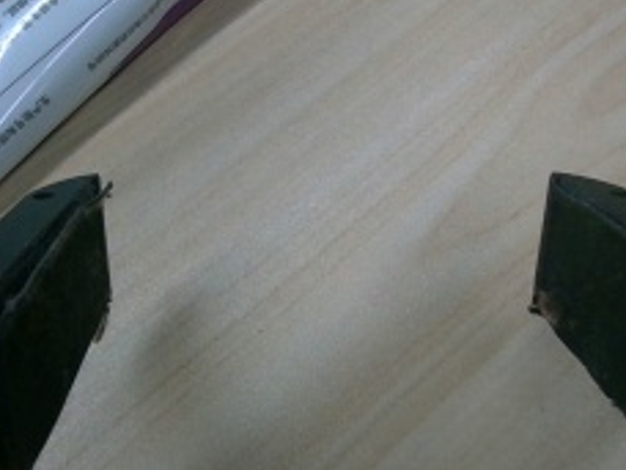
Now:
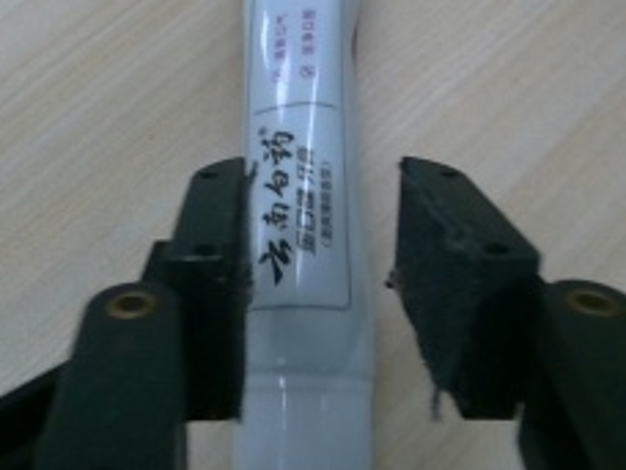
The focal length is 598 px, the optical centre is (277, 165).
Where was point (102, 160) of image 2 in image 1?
out of view
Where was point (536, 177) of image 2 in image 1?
[419, 32]
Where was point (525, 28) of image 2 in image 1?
out of view
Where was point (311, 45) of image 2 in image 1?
out of view
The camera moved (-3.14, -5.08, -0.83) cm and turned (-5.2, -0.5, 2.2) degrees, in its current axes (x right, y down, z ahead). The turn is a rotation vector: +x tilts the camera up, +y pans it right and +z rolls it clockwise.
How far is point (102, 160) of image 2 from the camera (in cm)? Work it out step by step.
In image 1: out of view, so can't triangulate
Estimated depth ≈ 16.6 cm
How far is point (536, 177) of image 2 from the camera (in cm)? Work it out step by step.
In image 1: (419, 32)
Lens distortion: small
Without the rotation = (419, 32) rotated by (5.2, 0.5, -2.2) degrees = (422, -32)
Parallax in y = -32 - 177 = -209 px
Pixels from centre = -32 - 165 = -197 px
Depth = (focal length × move down - pixels from centre × move ahead) / parallax = (598 × (-5.08) - (-197) × (-0.83)) / (-209) = (-3037.84 - 163.51) / (-209) = -3201.35 / (-209) = 15.3 cm
